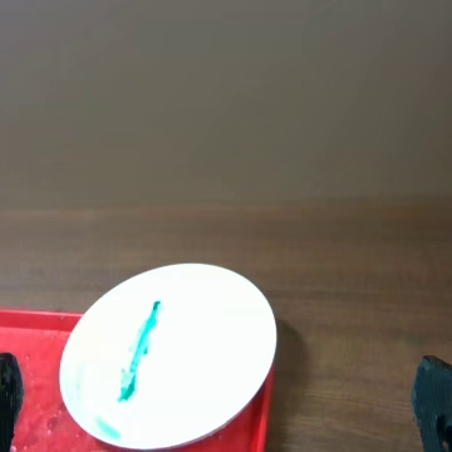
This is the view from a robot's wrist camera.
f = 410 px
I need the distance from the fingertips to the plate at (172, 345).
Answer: 27.9 centimetres.
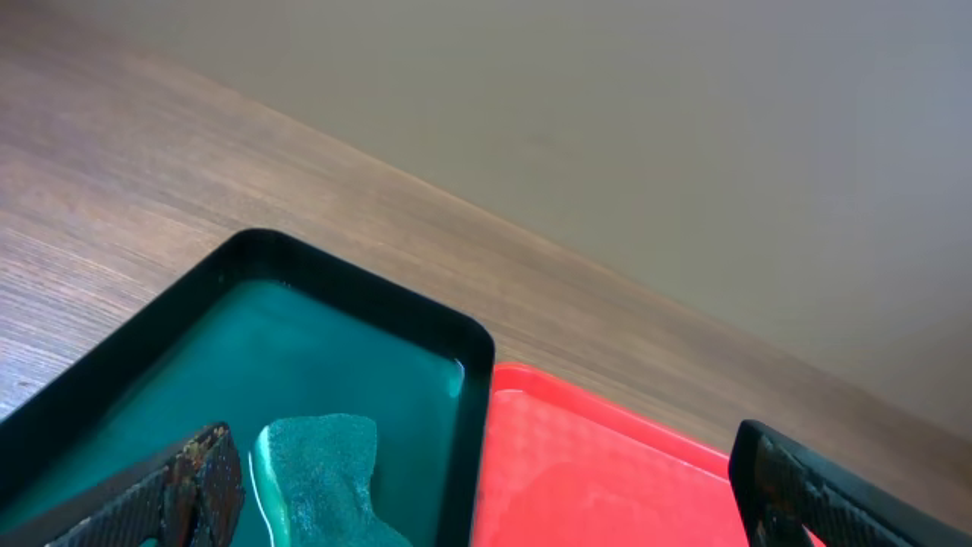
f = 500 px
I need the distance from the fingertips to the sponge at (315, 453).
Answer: 16.6 centimetres.
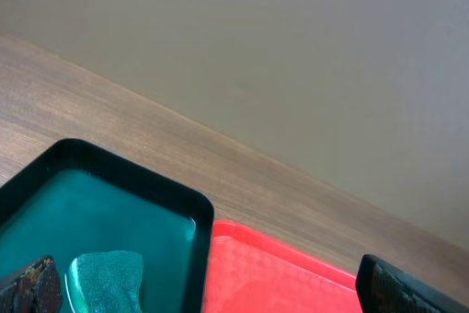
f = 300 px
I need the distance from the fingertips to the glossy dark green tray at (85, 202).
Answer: 25.4 centimetres.
